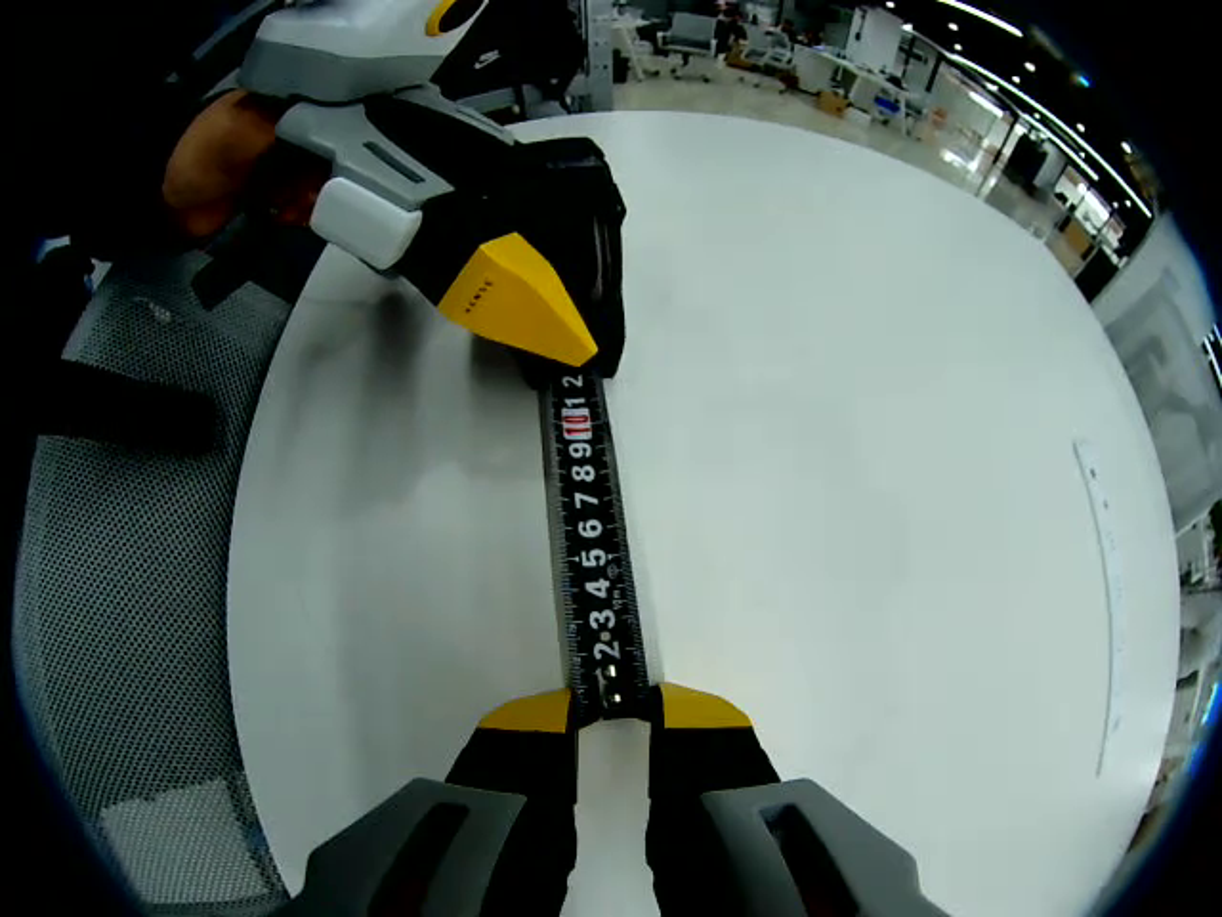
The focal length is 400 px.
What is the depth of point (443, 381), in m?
0.168
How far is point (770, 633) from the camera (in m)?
0.134
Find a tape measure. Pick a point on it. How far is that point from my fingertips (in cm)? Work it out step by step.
Where the fingertips would meet: at (628, 671), depth ≈ 12.5 cm
Tape measure: at (596, 591), depth ≈ 11.9 cm
Forward = object depth - fingertip depth = 11.9 - 12.5 = -0.6 cm
Right of the fingertips ≈ -1.0 cm
Down from the fingertips ≈ -3.0 cm
Distance = sqrt(forward^2 + right^2 + down^2) = sqrt((-0.6)^2 + (-1.0)^2 + (-3.0)^2) = 3.2 cm
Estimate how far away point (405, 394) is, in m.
0.166
